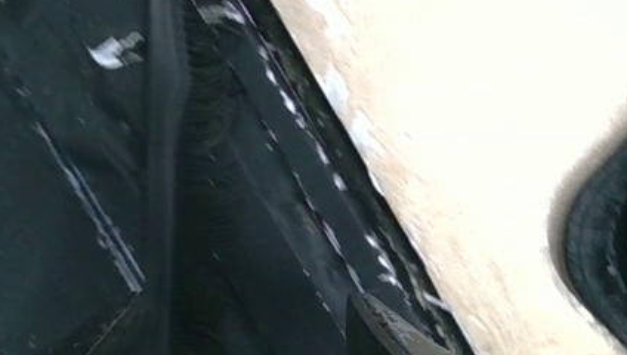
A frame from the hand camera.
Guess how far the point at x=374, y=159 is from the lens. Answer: About 169 mm.
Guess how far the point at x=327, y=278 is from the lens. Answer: About 170 mm.
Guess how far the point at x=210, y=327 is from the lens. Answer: About 171 mm.
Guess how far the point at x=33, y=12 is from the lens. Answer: About 162 mm.
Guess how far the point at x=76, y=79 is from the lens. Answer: About 164 mm.
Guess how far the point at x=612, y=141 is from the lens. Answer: About 166 mm.
